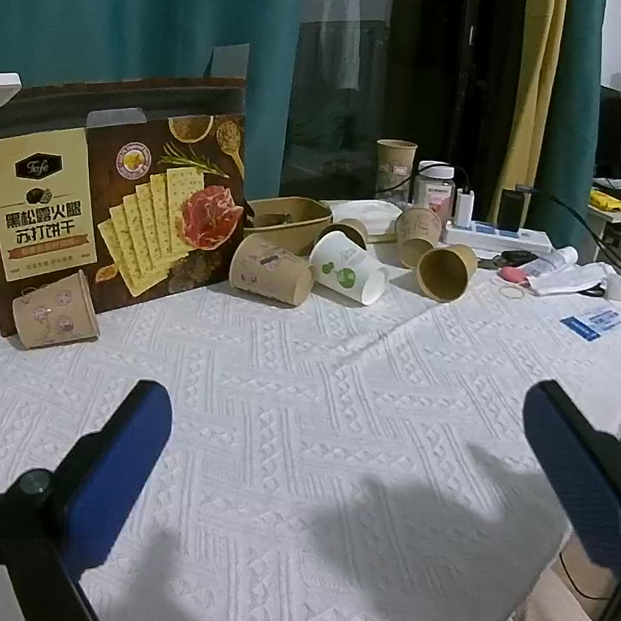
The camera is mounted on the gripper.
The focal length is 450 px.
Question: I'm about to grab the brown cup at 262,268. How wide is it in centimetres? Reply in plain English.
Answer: 6.0 cm wide.

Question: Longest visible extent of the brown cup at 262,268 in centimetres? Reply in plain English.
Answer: That's around 9.9 cm.

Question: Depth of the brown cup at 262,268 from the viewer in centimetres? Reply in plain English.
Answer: 52.5 cm from the camera.

